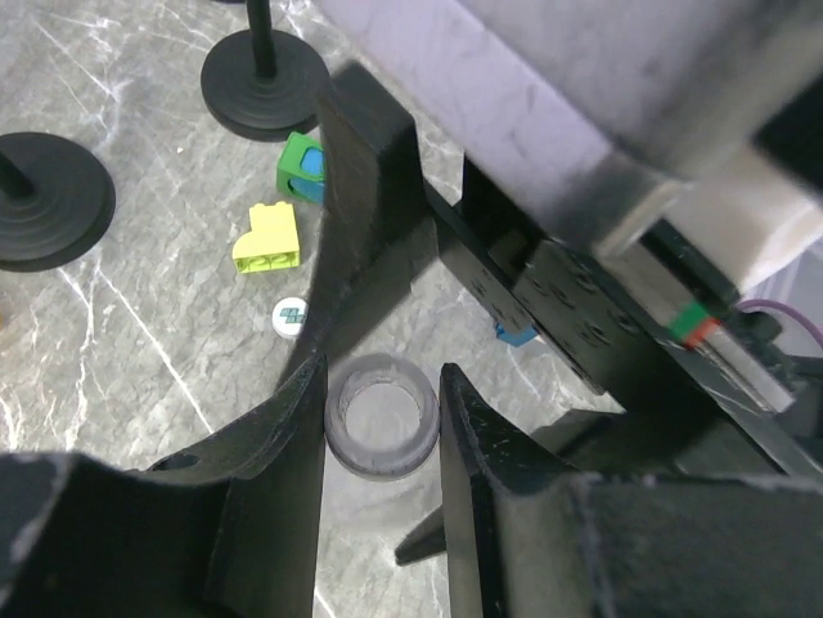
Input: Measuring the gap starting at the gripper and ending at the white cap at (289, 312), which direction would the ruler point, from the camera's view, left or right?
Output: left
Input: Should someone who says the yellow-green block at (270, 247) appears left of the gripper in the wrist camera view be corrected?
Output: no
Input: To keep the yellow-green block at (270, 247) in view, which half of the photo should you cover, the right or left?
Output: right
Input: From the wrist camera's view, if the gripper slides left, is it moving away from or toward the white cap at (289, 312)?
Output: toward
